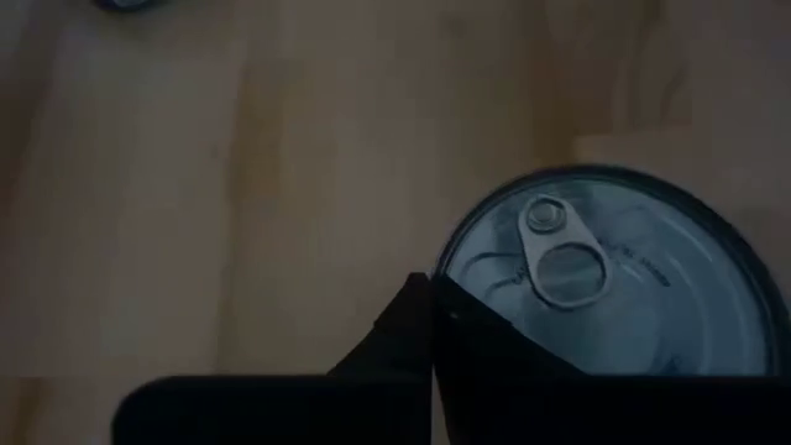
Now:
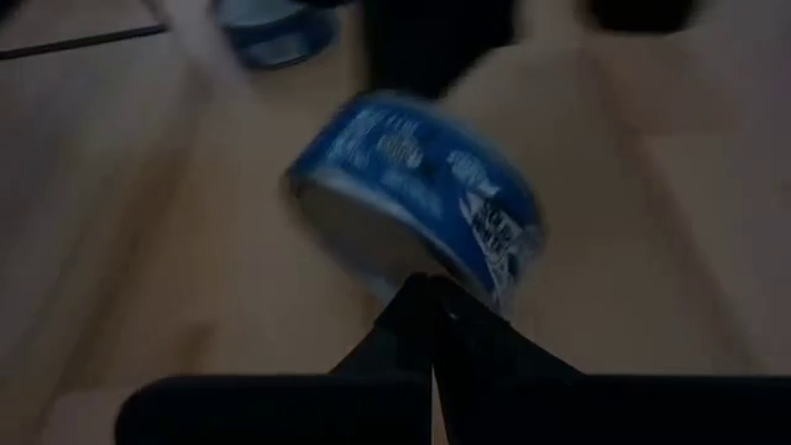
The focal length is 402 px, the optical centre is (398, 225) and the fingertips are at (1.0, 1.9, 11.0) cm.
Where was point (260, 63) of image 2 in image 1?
[112, 5]
